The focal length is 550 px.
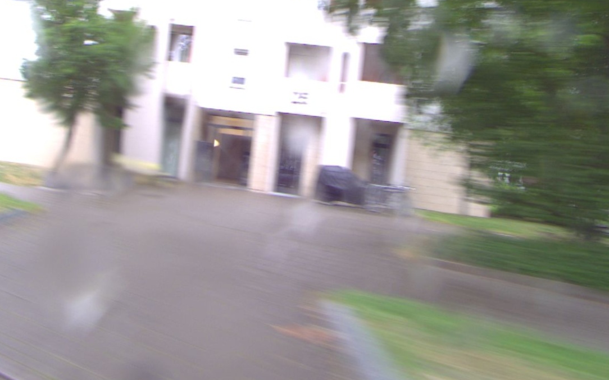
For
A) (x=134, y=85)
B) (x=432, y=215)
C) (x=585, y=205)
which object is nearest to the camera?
(x=585, y=205)

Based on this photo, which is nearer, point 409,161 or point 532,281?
point 532,281

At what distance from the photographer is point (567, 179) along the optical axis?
9408mm

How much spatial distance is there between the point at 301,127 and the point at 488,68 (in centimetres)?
1846

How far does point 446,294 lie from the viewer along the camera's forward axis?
714 centimetres

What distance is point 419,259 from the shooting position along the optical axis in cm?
914

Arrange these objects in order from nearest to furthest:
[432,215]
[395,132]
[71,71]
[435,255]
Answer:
[435,255] < [71,71] < [432,215] < [395,132]

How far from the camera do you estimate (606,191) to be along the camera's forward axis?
799cm

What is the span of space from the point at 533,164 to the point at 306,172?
14001 millimetres

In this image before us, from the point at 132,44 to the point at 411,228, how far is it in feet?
30.6

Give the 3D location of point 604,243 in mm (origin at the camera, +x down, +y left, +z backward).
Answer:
(734, -4341, -8389)

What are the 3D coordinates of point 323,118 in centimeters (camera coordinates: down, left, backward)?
(-275, -75, -2219)

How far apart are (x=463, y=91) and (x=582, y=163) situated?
6.52 feet

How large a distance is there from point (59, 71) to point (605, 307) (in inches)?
490

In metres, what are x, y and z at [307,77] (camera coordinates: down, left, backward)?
(-4.35, -0.11, -22.19)

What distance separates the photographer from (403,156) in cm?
2047

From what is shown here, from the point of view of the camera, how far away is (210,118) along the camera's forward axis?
24.9m

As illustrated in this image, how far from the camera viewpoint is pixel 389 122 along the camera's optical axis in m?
20.7

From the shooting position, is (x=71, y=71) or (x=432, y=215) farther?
(x=432, y=215)

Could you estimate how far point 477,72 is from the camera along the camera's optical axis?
8.76 meters

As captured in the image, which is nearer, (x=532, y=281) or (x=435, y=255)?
(x=532, y=281)

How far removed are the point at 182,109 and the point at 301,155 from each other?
503 centimetres

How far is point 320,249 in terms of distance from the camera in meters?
9.28
